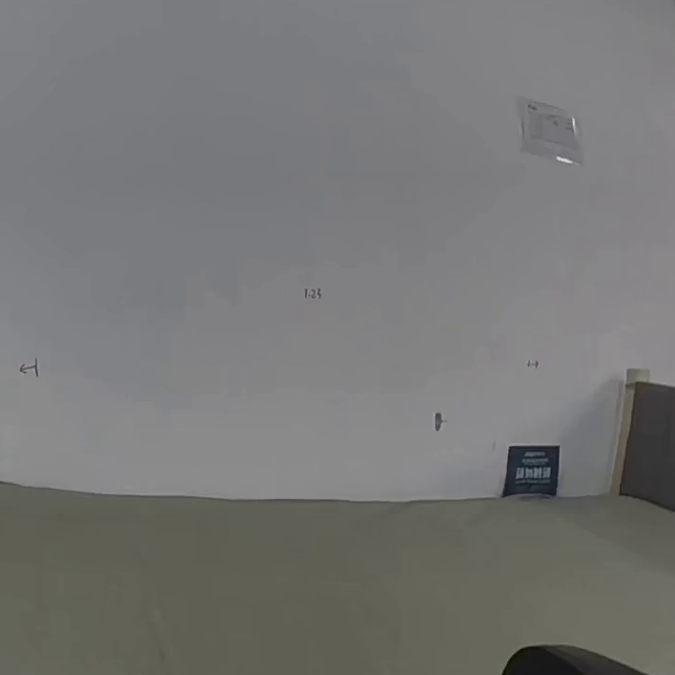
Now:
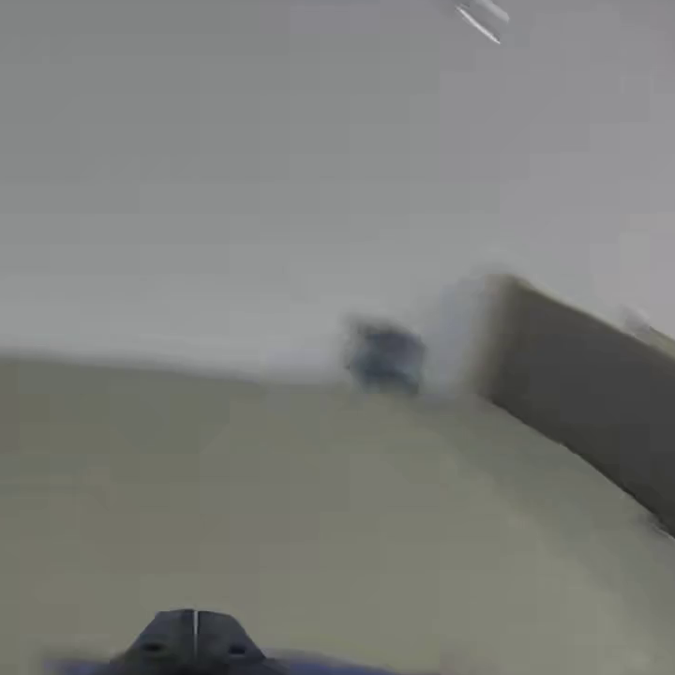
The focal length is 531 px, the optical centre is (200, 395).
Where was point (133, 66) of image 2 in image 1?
[287, 240]
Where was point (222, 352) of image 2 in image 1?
[386, 481]
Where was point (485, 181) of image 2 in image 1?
[594, 292]
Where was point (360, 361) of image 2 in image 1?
[508, 481]
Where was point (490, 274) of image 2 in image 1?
[621, 383]
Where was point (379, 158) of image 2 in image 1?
[500, 291]
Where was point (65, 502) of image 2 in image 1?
[272, 595]
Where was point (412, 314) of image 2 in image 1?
[550, 427]
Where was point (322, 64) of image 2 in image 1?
[438, 217]
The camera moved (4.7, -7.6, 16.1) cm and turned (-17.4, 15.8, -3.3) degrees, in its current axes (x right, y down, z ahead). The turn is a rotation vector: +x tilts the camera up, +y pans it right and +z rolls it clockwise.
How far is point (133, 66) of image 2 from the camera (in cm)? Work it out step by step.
Match in image 1: (287, 240)
Lens distortion: too large to triangulate
Depth by eye ≈ 85.4 cm
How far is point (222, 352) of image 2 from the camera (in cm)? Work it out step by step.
Match in image 1: (386, 481)
Lens distortion: too large to triangulate
Depth by eye ≈ 115.1 cm
